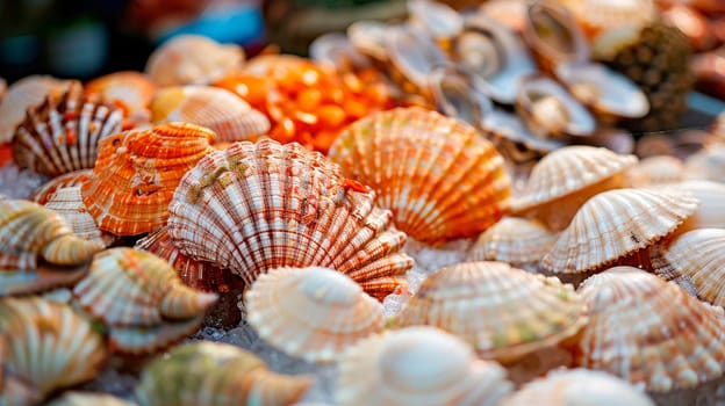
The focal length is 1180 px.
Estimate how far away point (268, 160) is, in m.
0.441
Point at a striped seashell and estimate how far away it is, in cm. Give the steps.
Pixel: (284, 216)
Opposite edges: (177, 190), (411, 260)
Size in the image = sqrt((411 - 177)^2 + (260 - 190)^2) = 244 px
Physical size: about 9.0 cm
Distance from the camera = focal length * physical size / size in the image = 1180 * 9.0 / 244 = 43.5 cm
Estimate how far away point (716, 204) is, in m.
0.480
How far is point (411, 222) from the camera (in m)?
0.496
